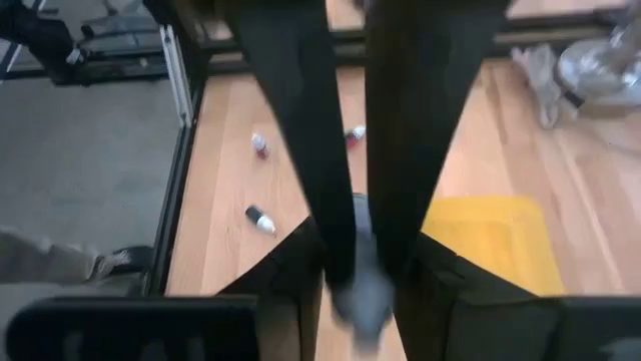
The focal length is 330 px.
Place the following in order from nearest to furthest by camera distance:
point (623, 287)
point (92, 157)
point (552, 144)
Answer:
point (623, 287) → point (552, 144) → point (92, 157)

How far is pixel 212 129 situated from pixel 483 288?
0.524 metres

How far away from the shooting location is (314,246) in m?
0.083

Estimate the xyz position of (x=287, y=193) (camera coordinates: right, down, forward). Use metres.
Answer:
(-0.045, 0.019, 0.471)

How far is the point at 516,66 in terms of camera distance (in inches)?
20.76

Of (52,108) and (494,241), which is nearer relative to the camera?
(494,241)

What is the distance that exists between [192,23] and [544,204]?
58.1 cm

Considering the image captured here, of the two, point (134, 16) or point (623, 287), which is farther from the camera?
point (134, 16)

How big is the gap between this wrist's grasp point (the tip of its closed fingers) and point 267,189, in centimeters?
37.7

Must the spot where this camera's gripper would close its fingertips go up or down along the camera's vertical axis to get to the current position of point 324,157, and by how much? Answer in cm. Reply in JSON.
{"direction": "up", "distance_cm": 2.3}

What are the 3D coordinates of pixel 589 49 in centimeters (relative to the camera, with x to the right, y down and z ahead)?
(40.7, -19.5, 48.3)

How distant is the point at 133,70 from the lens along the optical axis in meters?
0.574

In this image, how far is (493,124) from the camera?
49.0 centimetres

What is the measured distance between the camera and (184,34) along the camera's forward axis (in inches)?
19.80

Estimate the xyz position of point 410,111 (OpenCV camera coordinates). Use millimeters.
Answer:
(18, -13, 63)

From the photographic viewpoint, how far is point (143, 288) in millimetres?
419

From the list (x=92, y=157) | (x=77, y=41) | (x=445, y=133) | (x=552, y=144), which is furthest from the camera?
(x=92, y=157)

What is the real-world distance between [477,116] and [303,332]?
19.98 inches

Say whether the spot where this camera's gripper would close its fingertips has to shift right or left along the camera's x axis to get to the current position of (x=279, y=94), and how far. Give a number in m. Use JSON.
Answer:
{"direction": "left", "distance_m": 0.018}

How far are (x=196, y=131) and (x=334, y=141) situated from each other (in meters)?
0.519

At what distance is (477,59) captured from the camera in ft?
0.195

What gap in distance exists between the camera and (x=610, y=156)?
45.1 centimetres

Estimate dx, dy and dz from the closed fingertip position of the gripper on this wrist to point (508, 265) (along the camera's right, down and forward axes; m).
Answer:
(0.226, 0.089, 0.294)

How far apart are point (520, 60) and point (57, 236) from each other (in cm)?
177.8

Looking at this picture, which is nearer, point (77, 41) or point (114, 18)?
point (77, 41)

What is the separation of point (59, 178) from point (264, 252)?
1603mm

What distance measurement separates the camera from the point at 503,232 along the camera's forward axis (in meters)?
0.421
